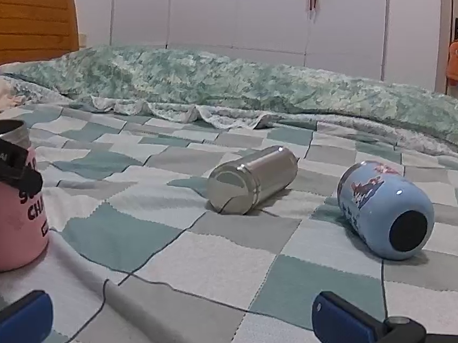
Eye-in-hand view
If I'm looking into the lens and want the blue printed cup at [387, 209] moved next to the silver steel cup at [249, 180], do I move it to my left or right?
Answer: Right
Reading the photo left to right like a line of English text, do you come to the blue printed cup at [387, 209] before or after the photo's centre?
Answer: After
